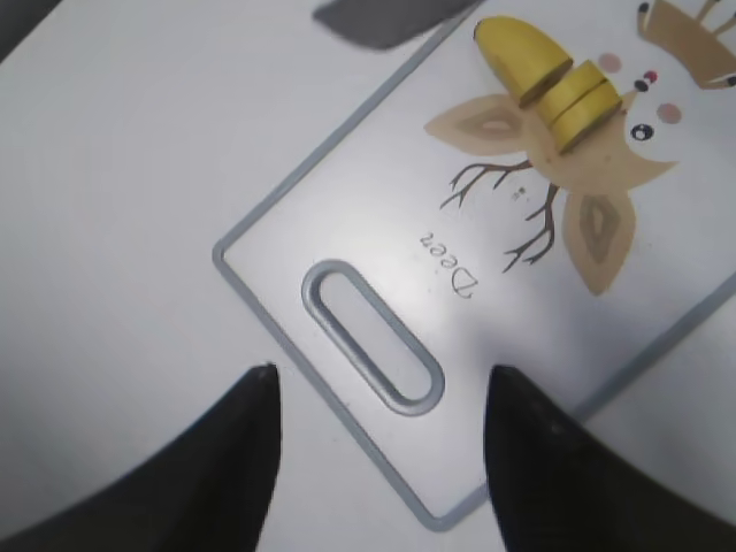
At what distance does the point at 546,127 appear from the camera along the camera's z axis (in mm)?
322

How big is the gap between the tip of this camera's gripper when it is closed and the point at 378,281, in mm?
218

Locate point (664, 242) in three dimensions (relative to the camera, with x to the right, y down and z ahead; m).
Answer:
(0.160, -0.008, 0.308)

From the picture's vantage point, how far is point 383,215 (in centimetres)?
34.1

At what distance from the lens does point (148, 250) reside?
0.376 meters

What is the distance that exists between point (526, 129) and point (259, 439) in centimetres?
27.3

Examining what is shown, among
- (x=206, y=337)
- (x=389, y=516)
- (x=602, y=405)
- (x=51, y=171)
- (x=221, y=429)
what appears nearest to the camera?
(x=221, y=429)

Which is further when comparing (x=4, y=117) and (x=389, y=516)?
(x=4, y=117)

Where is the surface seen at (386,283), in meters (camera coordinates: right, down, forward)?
(0.011, 0.016, 0.337)

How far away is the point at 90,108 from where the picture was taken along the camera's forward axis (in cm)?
39.4

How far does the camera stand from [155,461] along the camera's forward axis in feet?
0.267

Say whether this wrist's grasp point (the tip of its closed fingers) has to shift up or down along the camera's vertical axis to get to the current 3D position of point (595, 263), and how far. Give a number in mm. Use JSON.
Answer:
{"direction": "up", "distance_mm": 28}

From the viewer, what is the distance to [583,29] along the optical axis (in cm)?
32.6

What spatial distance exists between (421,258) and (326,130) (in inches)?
3.99

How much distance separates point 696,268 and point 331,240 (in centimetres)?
20.2

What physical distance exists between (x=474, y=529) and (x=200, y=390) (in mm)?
184

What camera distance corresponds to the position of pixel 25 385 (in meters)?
0.386

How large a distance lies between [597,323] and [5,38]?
0.461 meters

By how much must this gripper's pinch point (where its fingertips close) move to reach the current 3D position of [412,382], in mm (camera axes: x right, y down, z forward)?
(23, 42, 210)

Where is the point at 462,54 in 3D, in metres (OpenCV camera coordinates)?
(0.056, -0.120, 0.339)

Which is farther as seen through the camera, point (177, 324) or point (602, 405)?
point (177, 324)

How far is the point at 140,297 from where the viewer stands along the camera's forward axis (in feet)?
1.227

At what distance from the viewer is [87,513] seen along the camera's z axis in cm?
6.8

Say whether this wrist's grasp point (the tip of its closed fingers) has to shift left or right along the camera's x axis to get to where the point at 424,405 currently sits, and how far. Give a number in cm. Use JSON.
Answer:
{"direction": "right", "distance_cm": 3.0}

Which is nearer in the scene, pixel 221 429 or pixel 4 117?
pixel 221 429

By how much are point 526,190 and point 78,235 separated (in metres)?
0.295

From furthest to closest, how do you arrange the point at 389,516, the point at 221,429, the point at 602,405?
the point at 389,516 → the point at 602,405 → the point at 221,429
